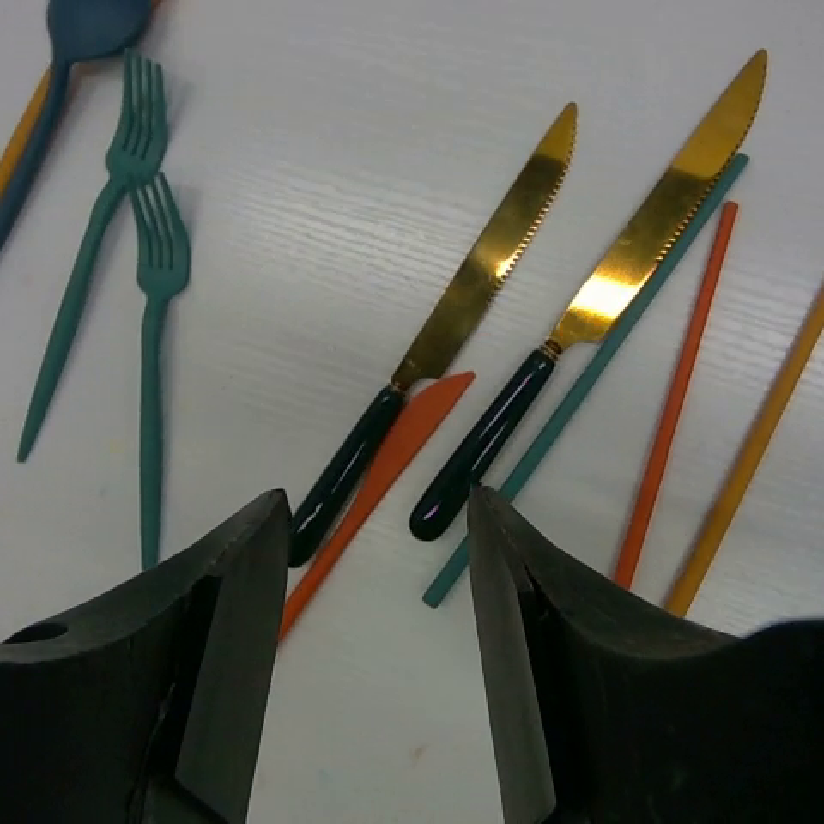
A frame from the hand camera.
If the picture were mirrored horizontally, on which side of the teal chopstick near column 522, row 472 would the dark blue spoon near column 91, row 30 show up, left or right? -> Right
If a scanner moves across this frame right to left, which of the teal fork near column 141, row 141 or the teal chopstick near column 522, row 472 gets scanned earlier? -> The teal chopstick
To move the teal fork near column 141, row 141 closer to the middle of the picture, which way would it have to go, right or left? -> Right
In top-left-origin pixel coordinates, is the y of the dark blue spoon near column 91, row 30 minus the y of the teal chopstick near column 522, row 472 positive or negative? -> Negative
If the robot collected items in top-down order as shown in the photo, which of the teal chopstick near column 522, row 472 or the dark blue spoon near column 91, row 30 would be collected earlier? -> The dark blue spoon
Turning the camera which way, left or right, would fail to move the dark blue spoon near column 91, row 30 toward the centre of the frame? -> Right
